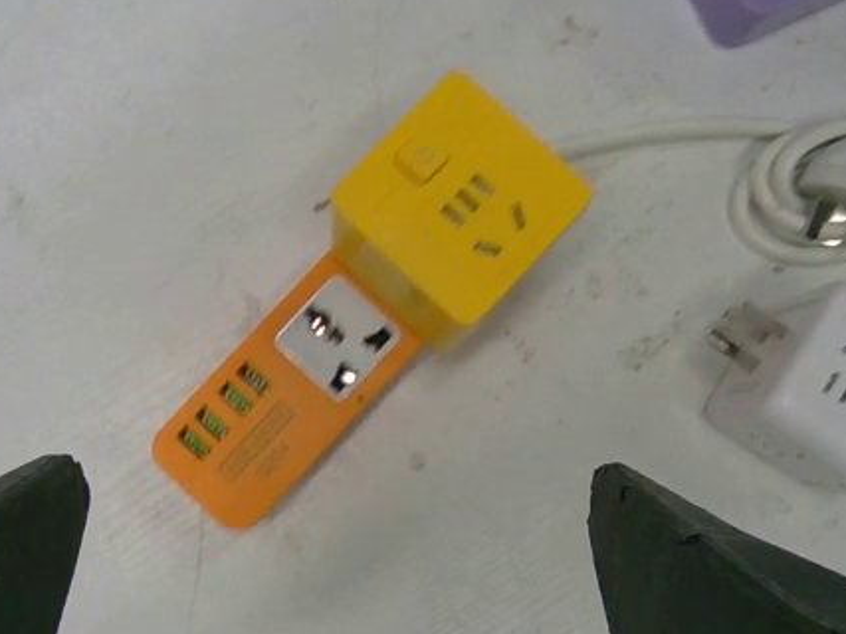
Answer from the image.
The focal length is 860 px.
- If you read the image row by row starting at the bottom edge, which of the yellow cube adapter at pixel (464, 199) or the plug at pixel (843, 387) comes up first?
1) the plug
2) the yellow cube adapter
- 1
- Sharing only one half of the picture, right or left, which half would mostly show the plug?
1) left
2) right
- 2
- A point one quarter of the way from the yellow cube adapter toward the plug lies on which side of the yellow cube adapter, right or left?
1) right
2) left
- 1
